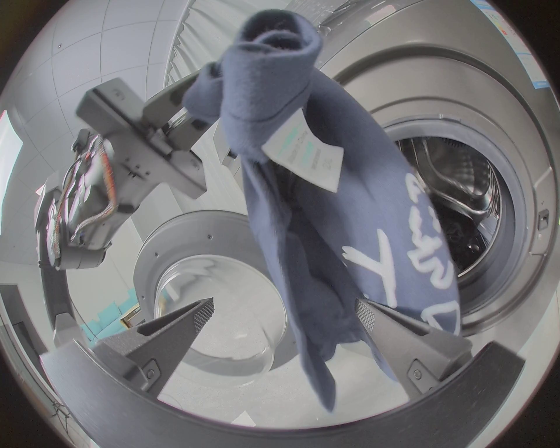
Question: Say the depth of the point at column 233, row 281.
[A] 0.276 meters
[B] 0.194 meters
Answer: [A]

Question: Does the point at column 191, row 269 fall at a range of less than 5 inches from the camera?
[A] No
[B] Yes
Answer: [A]

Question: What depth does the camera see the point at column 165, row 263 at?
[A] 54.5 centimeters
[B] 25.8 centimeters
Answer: [B]

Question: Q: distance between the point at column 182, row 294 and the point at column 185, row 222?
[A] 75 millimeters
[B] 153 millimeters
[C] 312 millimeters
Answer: [B]

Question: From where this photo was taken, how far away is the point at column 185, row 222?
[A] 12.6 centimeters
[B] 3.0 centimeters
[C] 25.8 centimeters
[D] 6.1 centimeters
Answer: [C]

